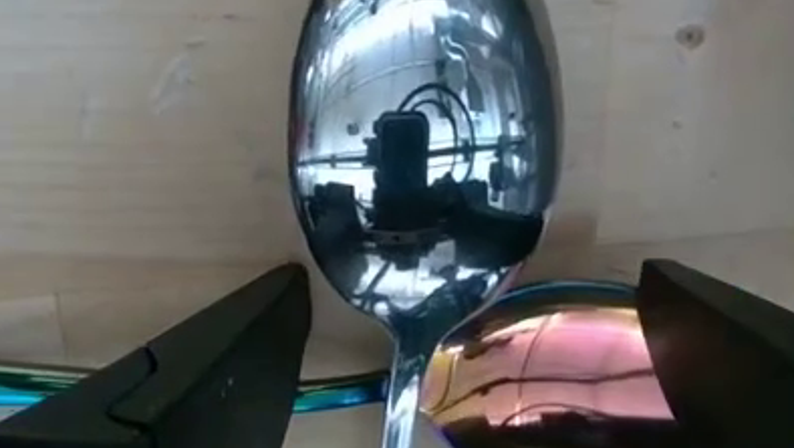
left/right shift for the silver spoon @ [422, 202] - 0.8 cm to the left
gap fingertips the pink-tinted spoon bowl @ [551, 394] - 2.3 cm
range to the silver spoon @ [422, 202] - 9.2 cm
the silver spoon @ [422, 202] vertical displacement from TCP boresight, wrist camera - 1.9 cm up
